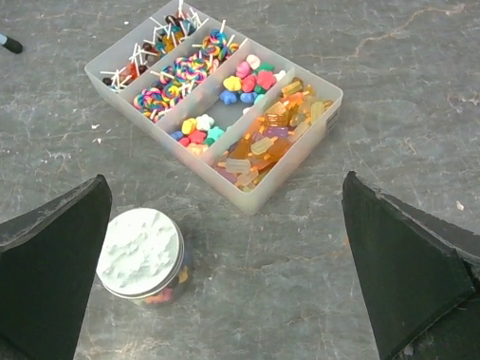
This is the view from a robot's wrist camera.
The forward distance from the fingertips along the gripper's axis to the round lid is 6.7 cm.
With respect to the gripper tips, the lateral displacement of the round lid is 8.2 cm left.
